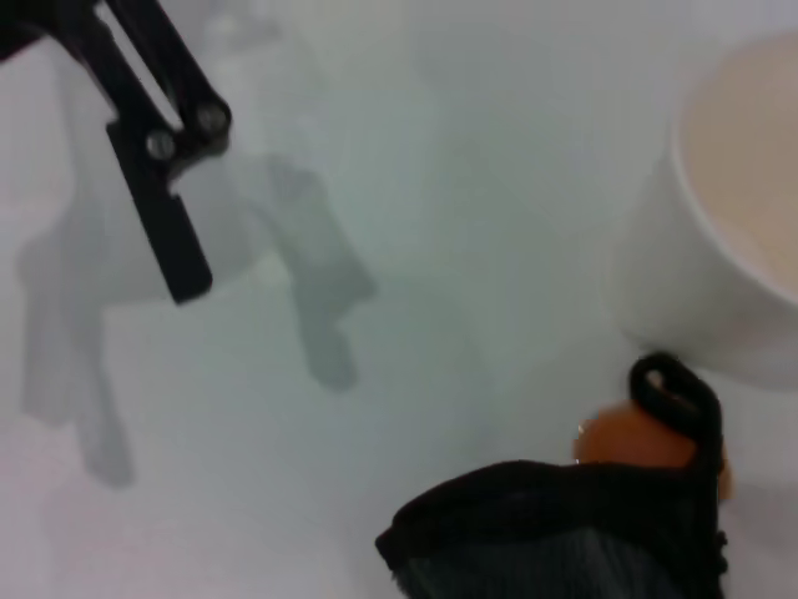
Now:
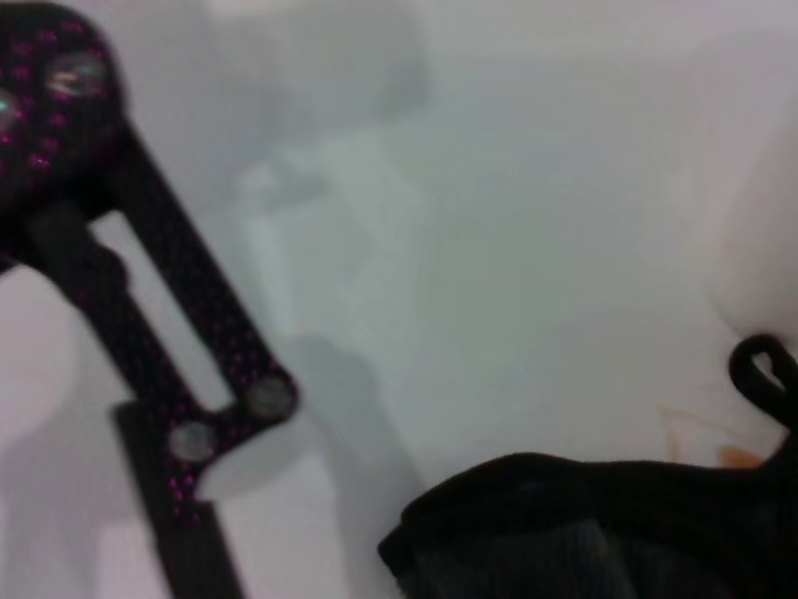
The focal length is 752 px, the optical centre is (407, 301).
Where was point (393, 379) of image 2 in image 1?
[340, 256]
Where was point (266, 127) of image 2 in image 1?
[227, 40]
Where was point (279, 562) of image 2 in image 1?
[248, 398]
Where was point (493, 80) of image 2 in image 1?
out of view
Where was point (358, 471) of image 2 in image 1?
[311, 329]
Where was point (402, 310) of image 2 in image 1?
[347, 198]
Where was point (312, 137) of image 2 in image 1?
[268, 48]
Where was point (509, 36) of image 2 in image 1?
out of view
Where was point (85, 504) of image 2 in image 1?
[87, 355]
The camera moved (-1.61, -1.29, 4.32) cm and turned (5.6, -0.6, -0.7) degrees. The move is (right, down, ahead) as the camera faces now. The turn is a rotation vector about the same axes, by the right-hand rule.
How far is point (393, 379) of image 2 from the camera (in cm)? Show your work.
Same point in image 1: (340, 256)
Lens distortion: small
With the camera's turn undone = (340, 256) rotated by (-5.6, 0.6, 0.7) degrees = (348, 329)
Parallax in y = 329 - 379 = -50 px
Pixels from centre = 329 - 301 = 28 px
Depth = (focal length · move down - pixels from centre · move ahead) / parallax = (752 · (-1.29) - 28 · 4.32) / (-50) = (-970.08 - 120.96) / (-50) = -1091.04 / (-50) = 21.8 cm
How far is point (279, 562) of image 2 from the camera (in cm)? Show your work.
Same point in image 1: (248, 398)
Lens distortion: small
With the camera's turn undone = (248, 398) rotated by (-5.6, 0.6, 0.7) degrees = (252, 472)
Parallax in y = 472 - 562 = -90 px
Pixels from centre = 472 - 301 = 171 px
Depth = (focal length · move down - pixels from centre · move ahead) / parallax = (752 · (-1.29) - 171 · 4.32) / (-90) = (-970.08 - 738.72) / (-90) = -1708.8 / (-90) = 19.0 cm
